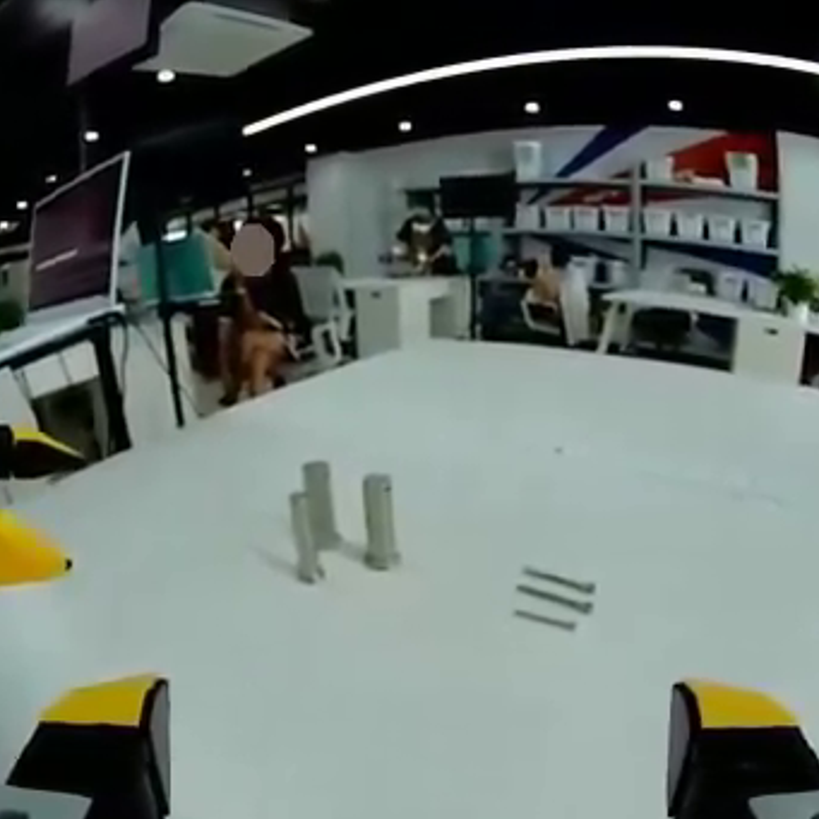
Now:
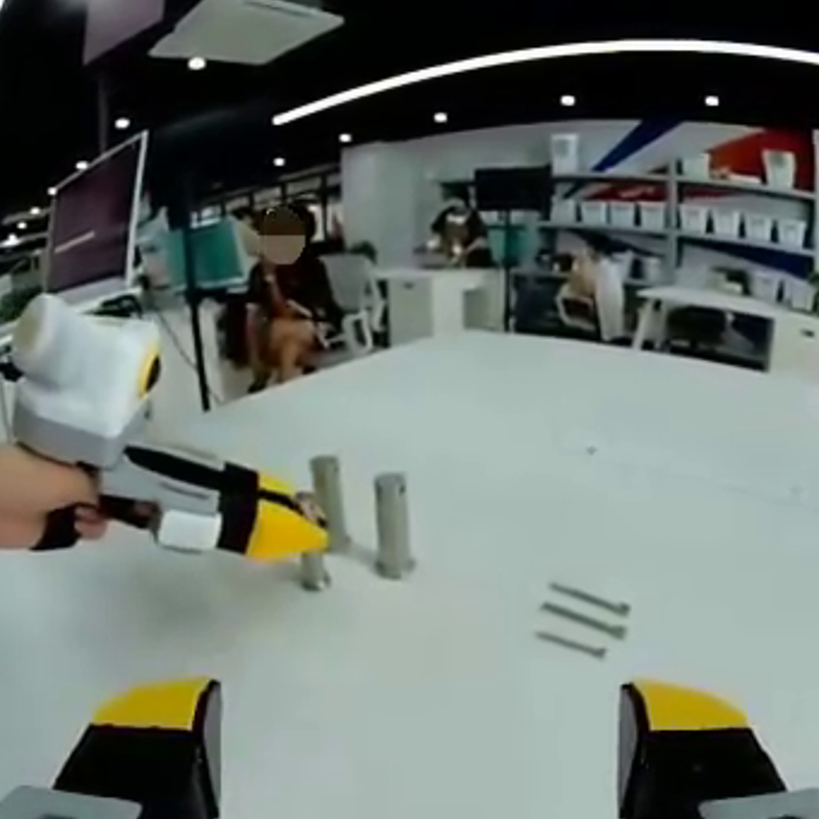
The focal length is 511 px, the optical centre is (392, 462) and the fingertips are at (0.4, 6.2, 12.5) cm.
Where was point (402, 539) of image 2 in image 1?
[388, 534]
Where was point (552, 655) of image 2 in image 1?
[528, 633]
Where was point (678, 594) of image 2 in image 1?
[648, 578]
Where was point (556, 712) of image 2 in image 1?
[534, 690]
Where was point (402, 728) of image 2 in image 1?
[398, 699]
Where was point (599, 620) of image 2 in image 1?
[568, 599]
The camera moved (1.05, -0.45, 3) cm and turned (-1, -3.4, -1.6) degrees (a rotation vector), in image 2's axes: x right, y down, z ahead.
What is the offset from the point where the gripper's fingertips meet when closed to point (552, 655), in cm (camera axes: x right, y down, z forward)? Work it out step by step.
Same point in image 1: (528, 633)
Lens distortion: too large to triangulate
Depth: about 24.2 cm
Right of the camera: about 8.3 cm
Down from the camera: about 10.0 cm
From the fingertips = (right, down, depth) - fingertips = (8.3, 10.0, 24.2) - (0.4, 6.2, 12.5) = (7.9, 3.8, 11.7) cm
Between the fingers? no
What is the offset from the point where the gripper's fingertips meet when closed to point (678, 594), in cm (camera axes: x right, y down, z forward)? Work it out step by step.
Same point in image 1: (648, 578)
Lens distortion: too large to triangulate
Depth: about 27.4 cm
Right of the camera: about 17.7 cm
Down from the camera: about 8.2 cm
From the fingertips = (right, down, depth) - fingertips = (17.7, 8.2, 27.4) - (0.4, 6.2, 12.5) = (17.3, 2.0, 14.9) cm
Between the fingers? no
